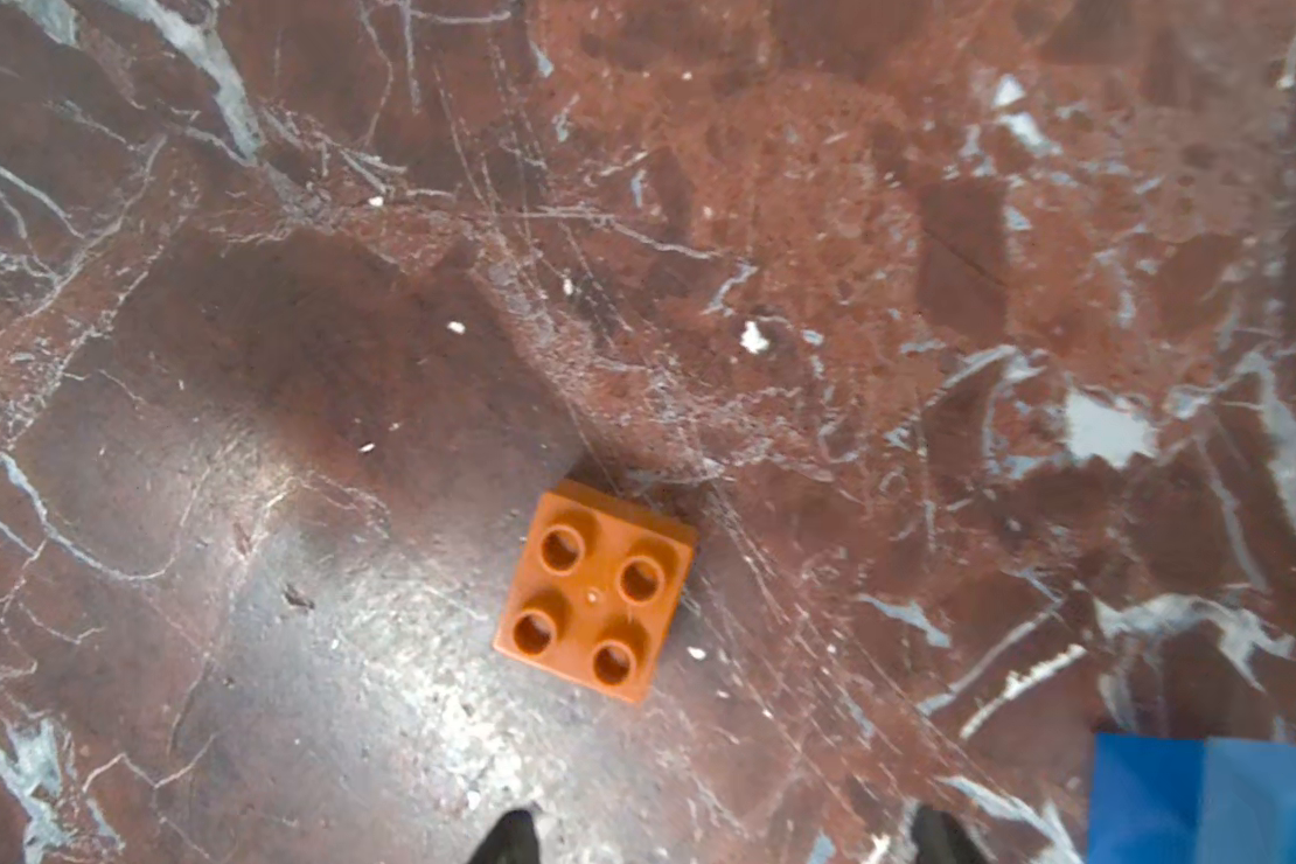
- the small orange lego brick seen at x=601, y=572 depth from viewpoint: 15.5cm
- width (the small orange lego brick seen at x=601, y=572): 3.1cm
